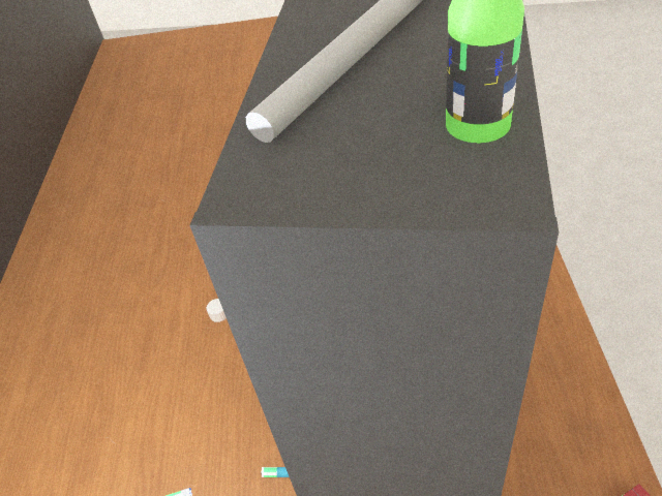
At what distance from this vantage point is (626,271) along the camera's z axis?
2221mm

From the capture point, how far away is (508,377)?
0.47 m

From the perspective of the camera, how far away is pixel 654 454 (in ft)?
5.78

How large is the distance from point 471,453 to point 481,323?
201 millimetres

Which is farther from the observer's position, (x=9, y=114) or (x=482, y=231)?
(x=9, y=114)

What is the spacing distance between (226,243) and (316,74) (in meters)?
0.15

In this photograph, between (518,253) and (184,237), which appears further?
(184,237)

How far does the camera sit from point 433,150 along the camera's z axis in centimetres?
41.4

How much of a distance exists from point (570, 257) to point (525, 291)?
2054 millimetres

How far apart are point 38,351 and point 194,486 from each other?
414mm

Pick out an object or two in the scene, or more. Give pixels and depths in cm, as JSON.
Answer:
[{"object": "cap", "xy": [215, 311], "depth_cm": 107.7}]

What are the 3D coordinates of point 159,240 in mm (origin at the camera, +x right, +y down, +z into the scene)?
(-350, -16, 1253)

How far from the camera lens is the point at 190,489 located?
883 mm

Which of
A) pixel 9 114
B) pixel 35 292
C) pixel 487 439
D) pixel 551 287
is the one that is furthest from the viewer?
pixel 9 114

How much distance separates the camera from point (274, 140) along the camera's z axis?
0.44m

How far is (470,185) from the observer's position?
386 millimetres

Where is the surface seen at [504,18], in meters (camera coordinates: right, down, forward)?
(0.100, -0.132, 0.352)

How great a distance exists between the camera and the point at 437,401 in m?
0.51
